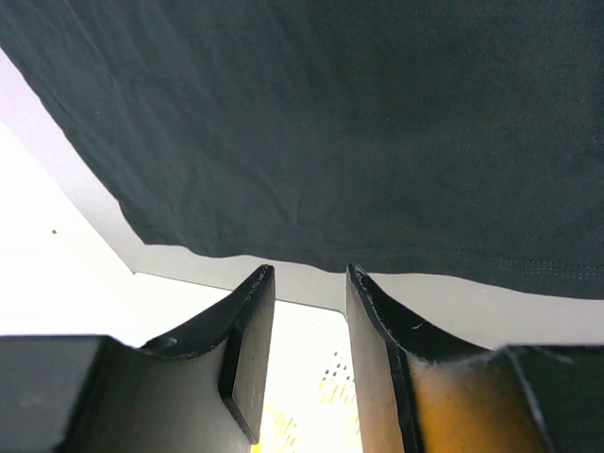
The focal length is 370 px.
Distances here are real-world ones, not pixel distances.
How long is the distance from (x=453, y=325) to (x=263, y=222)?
0.504ft

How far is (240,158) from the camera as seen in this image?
0.788ft

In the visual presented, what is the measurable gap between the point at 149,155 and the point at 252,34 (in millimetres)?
152

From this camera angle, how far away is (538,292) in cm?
19.2

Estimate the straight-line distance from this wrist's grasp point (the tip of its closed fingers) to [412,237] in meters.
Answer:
0.089

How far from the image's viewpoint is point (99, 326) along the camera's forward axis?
491mm

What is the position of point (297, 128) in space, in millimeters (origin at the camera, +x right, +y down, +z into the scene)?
(-5, -54, 202)

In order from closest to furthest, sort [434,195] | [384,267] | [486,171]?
[486,171], [434,195], [384,267]

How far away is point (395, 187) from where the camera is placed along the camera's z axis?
0.196m

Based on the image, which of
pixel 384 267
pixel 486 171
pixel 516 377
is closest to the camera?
pixel 516 377

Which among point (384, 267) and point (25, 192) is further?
point (25, 192)

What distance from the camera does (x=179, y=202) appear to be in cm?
31.1

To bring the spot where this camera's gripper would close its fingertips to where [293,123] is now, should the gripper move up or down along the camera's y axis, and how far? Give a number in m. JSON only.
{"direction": "up", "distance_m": 0.076}

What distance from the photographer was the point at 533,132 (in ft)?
0.480

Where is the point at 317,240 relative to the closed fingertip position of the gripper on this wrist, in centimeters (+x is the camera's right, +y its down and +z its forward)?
(0.6, -1.0, 10.7)

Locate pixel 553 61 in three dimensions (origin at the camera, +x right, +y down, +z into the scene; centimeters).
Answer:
(8.7, -5.8, 12.8)

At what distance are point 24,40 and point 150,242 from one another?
196 millimetres

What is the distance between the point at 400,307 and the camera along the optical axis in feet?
0.327

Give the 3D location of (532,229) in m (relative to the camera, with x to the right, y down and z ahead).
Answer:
(0.108, 0.001, 0.175)

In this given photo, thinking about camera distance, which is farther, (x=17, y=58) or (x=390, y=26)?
(x=17, y=58)

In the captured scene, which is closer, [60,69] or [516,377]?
[516,377]

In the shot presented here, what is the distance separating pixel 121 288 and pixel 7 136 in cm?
22.2

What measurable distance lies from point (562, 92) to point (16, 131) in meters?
0.469

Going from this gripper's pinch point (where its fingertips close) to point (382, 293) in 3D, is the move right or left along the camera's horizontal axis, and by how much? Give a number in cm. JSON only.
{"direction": "right", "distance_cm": 2.2}

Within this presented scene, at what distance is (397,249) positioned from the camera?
22.4 cm

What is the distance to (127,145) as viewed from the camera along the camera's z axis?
0.294 meters

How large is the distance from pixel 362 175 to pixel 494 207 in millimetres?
67
